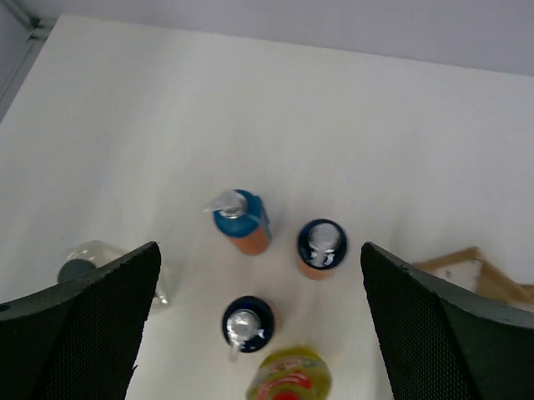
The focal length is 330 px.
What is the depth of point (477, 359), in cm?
6.8
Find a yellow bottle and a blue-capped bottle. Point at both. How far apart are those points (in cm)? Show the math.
Yellow bottle: pixel (294, 374), depth ≈ 29.3 cm
Blue-capped bottle: pixel (239, 216), depth ≈ 34.3 cm
Difference across the image ≈ 15.1 cm
Depth difference = 34.3 - 29.3 = 5.0 cm
Straight-line distance = sqrt(difference across the image^2 + depth difference^2) = sqrt(15.1^2 + 5.0^2) = 15.9 cm
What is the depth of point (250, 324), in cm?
29.8
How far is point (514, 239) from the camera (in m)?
0.458
